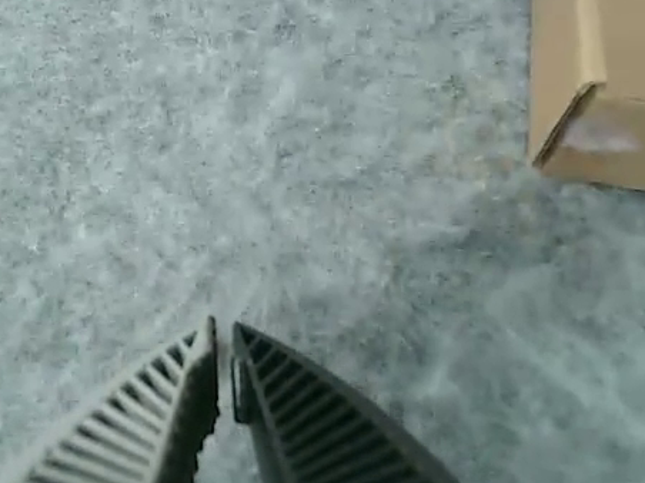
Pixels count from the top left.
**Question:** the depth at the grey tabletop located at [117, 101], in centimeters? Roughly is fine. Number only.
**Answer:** 20

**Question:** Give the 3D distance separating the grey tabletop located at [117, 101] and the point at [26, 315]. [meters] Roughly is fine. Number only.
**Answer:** 0.07

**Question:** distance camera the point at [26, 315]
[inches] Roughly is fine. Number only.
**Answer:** 7

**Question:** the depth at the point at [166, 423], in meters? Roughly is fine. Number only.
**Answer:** 0.09

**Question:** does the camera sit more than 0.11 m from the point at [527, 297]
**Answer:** yep

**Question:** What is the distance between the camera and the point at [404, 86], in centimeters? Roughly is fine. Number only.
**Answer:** 20

